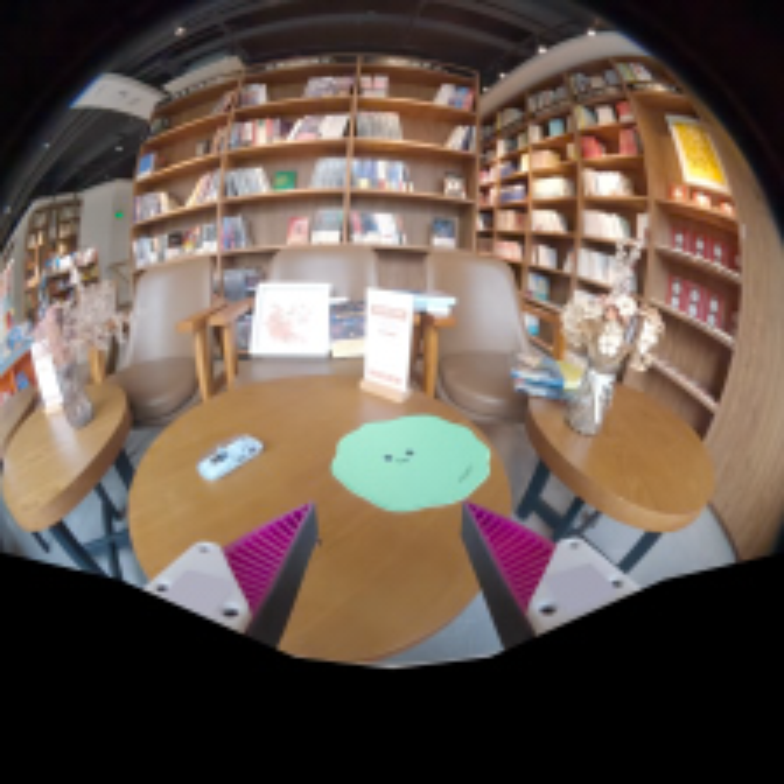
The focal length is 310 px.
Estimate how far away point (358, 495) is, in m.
0.393
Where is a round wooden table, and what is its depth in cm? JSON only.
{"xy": [351, 526], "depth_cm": 34.5}
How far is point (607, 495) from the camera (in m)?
0.402
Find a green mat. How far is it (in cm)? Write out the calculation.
Location: (411, 460)
Endpoints: (334, 462), (488, 462)
Apparent span = 488 − 334 = 154 px
True span ≈ 24.2 cm
Depth = focal length × true span ÷ apparent span = 310 × 24.2 ÷ 154 = 48.7 cm
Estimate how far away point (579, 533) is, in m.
0.773
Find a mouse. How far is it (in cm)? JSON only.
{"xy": [232, 456], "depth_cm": 41.1}
